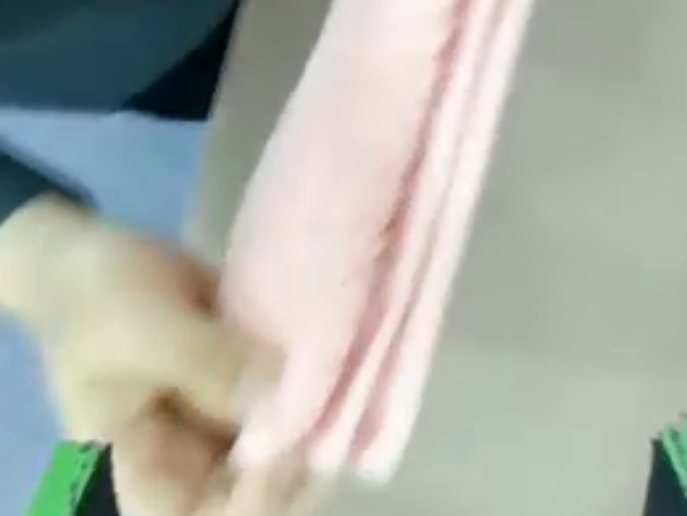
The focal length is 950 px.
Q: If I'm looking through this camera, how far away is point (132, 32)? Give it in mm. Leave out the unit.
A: 625
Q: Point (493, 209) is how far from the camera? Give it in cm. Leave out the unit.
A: 63.3
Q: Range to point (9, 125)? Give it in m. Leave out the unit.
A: 1.799
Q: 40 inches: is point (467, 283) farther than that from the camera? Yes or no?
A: No
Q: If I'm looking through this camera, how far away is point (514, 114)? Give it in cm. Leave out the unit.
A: 62.7
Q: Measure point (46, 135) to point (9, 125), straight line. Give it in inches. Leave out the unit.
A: 3.8
